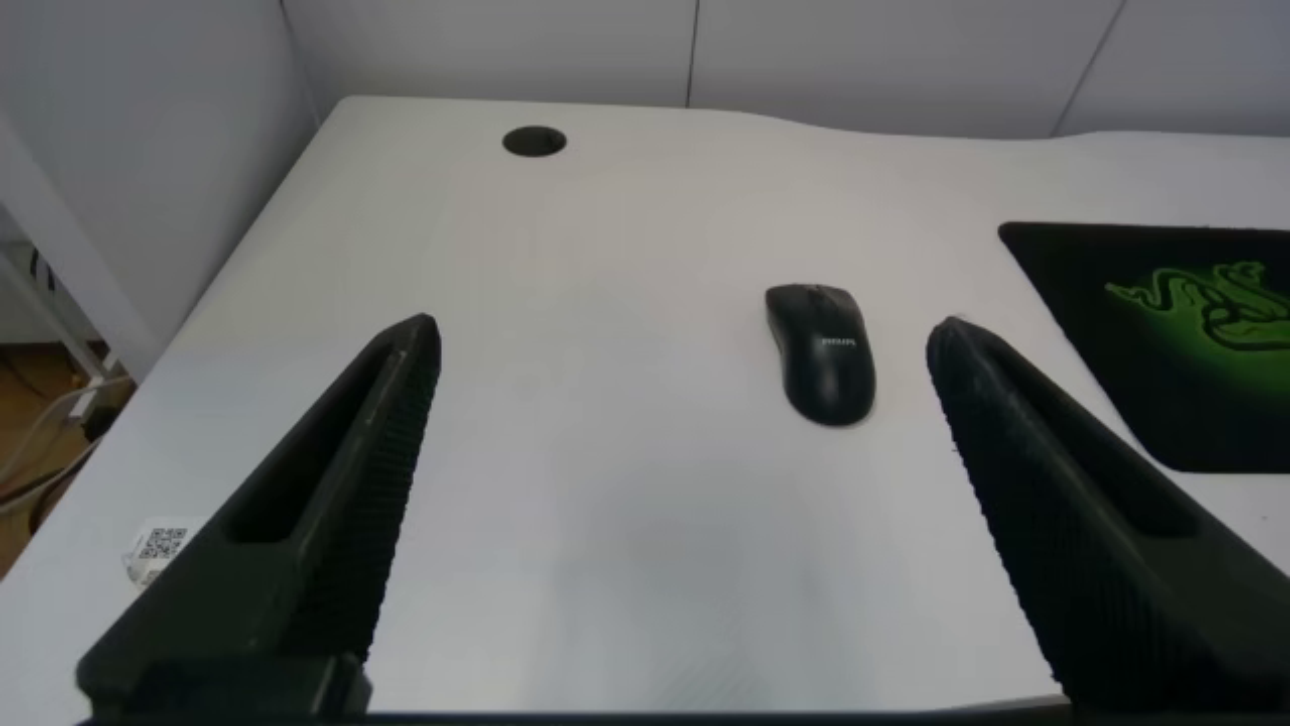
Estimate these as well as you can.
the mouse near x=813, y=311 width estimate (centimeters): 5.0
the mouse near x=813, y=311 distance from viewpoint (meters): 0.405
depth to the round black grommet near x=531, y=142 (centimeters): 60.0
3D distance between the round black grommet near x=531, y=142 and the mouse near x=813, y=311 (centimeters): 33.1
